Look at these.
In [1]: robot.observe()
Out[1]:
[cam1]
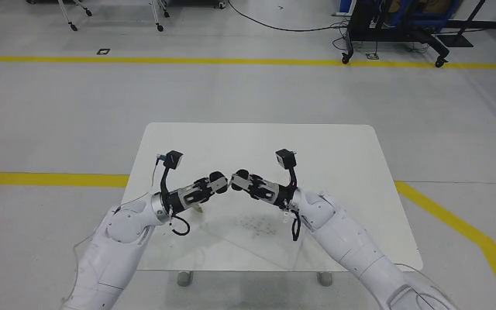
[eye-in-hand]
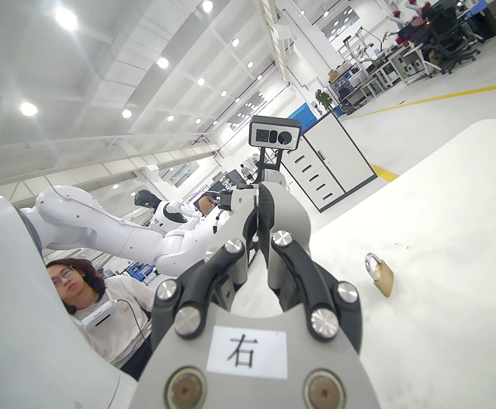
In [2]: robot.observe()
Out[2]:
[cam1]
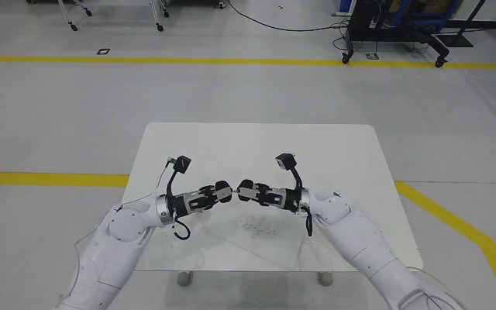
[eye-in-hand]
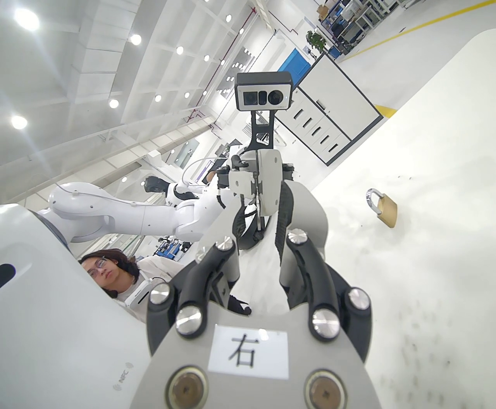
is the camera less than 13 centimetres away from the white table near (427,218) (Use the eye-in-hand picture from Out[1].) Nope.
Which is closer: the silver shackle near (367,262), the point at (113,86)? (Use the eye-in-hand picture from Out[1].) The silver shackle near (367,262).
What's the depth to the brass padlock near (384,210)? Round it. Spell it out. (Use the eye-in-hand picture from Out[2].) Twenty-eight centimetres.
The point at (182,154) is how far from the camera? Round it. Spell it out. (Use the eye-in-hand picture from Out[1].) Six hundred thirty-one centimetres.
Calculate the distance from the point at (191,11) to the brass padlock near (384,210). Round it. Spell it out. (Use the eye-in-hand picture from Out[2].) Five hundred sixty centimetres.
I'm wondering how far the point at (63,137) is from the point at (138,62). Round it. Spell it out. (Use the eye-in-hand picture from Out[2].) Two hundred fifteen centimetres.
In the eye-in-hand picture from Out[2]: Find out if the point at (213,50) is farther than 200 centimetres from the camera Yep.
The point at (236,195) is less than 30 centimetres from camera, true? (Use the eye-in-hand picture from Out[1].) Yep.
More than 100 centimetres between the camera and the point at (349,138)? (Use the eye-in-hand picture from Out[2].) Yep.
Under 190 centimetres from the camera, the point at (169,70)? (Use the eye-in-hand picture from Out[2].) Nope.
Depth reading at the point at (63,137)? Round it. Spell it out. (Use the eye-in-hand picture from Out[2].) Three hundred thirty-five centimetres.
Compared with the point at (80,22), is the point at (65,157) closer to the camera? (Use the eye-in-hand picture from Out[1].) Nope.
